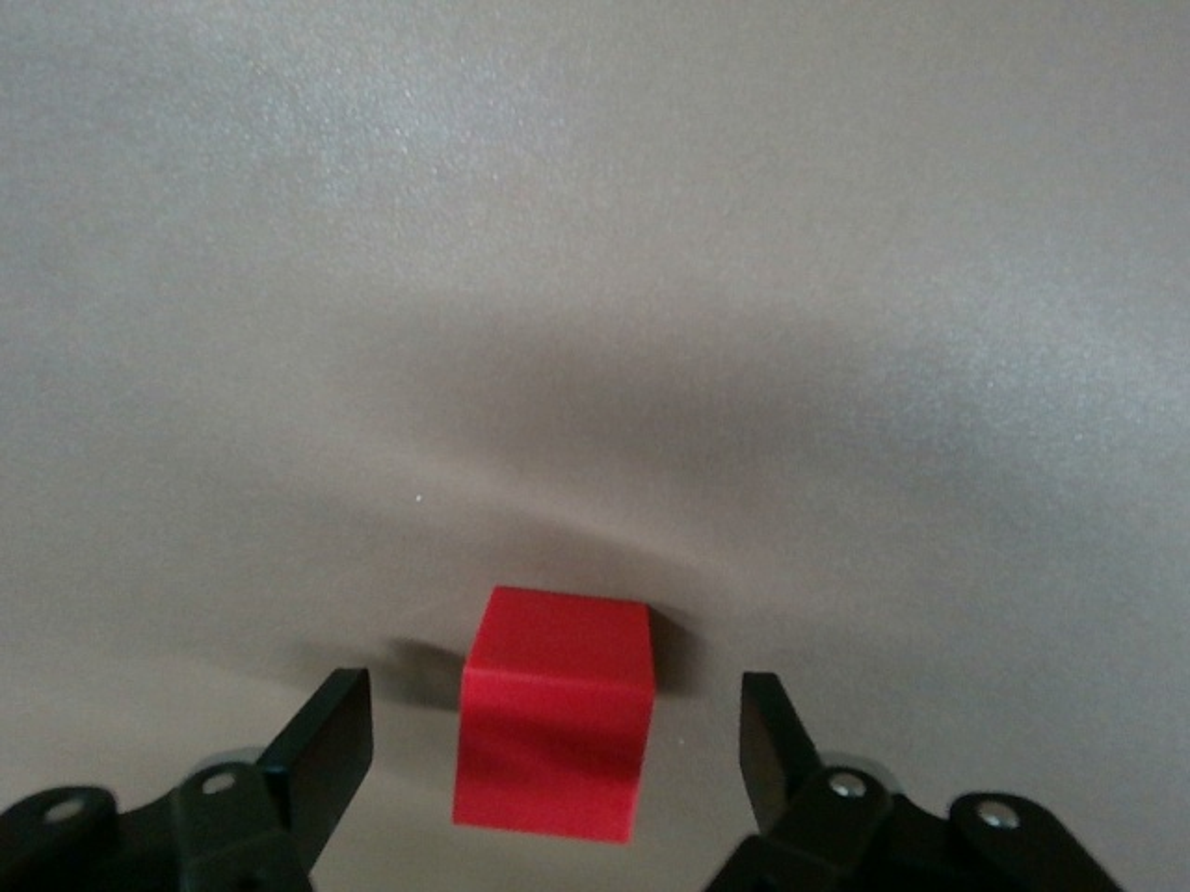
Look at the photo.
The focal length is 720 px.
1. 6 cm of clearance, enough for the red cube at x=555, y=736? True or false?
True
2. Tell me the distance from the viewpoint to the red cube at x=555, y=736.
4.9 in
